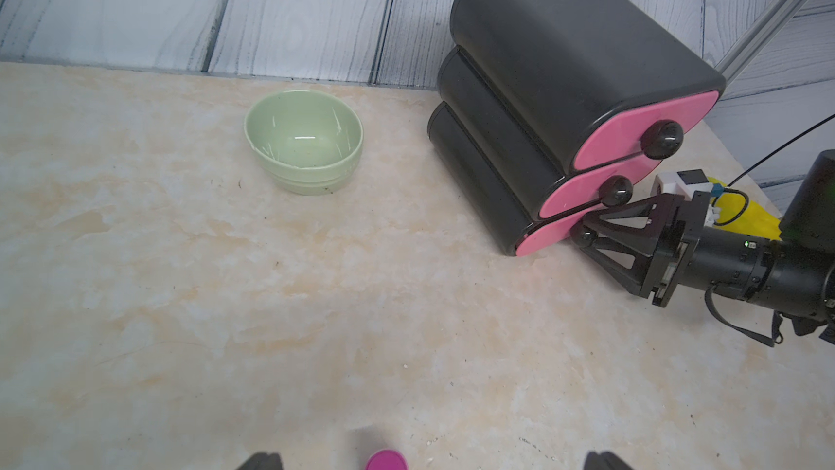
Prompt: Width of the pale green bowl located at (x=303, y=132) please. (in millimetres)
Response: 108 mm.

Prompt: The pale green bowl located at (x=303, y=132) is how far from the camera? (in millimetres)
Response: 360 mm.

